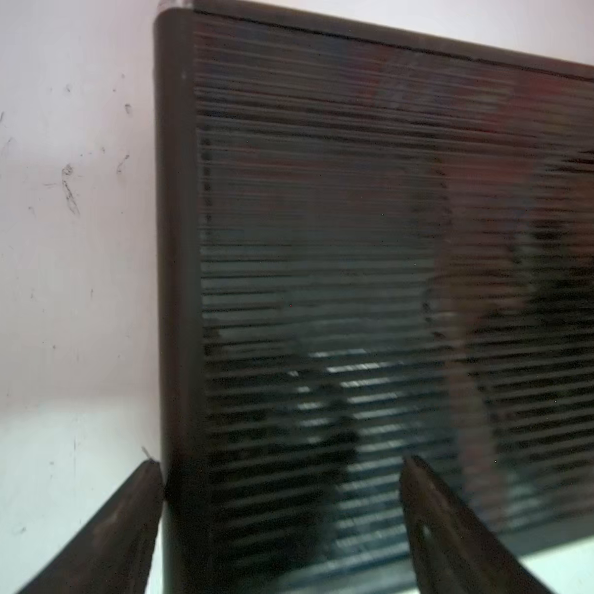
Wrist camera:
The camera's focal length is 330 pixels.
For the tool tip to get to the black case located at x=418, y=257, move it 0.053 metres to the right, 0.043 metres up and 0.054 metres forward.
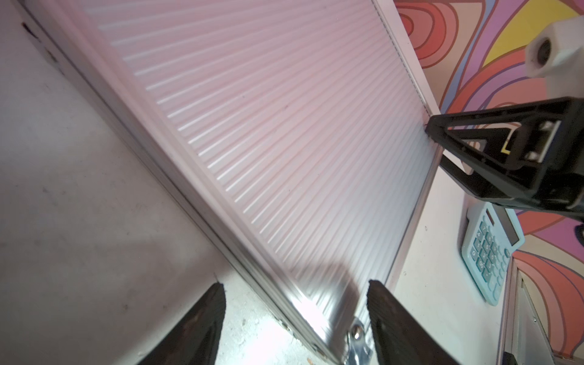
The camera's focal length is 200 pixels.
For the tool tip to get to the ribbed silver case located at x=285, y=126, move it 0.003 metres to the left, 0.065 metres up and 0.036 metres forward.
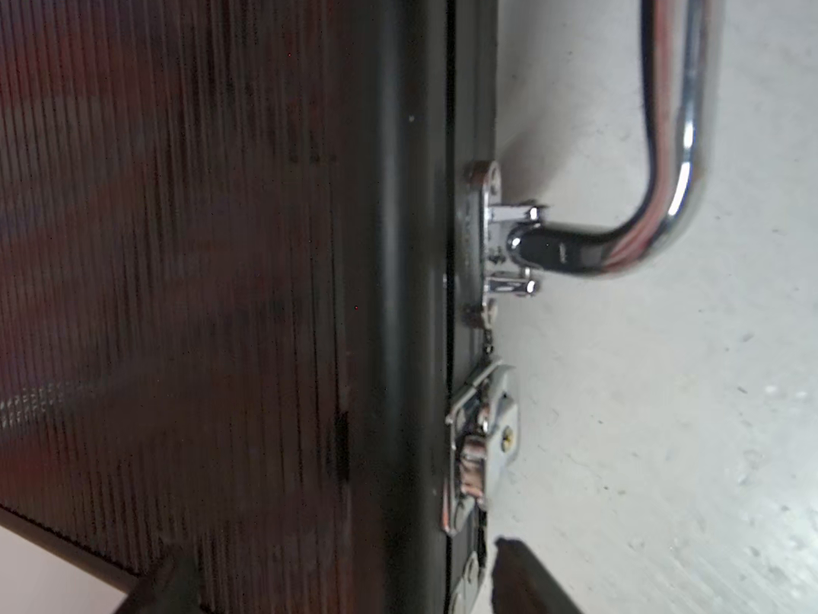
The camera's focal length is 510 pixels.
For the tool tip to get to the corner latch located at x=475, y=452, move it 0.028 metres to the right, 0.014 metres up and 0.015 metres forward.
